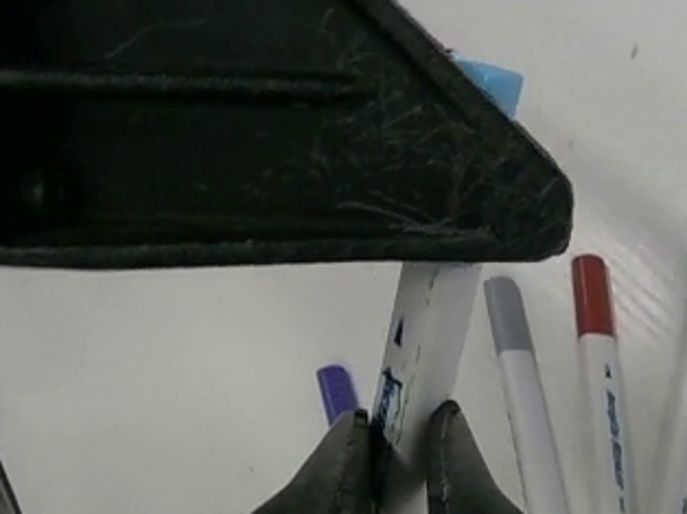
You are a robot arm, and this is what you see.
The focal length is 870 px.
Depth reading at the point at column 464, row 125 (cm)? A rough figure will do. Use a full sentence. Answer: In this image, the depth of the point at column 464, row 125 is roughly 12 cm.
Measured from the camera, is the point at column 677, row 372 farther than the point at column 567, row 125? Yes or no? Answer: no
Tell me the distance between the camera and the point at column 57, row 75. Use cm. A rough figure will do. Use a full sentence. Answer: The estimated depth of the point at column 57, row 75 from the camera is 11 cm.
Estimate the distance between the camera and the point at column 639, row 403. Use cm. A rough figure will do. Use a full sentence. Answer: Measured from the camera, the point at column 639, row 403 is 28 cm away.
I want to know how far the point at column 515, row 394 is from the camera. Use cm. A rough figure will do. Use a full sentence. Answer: Seen from the camera, the point at column 515, row 394 lies at a depth of 30 cm.
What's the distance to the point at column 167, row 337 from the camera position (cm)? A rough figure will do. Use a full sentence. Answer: The point at column 167, row 337 has a depth from the camera of 40 cm.
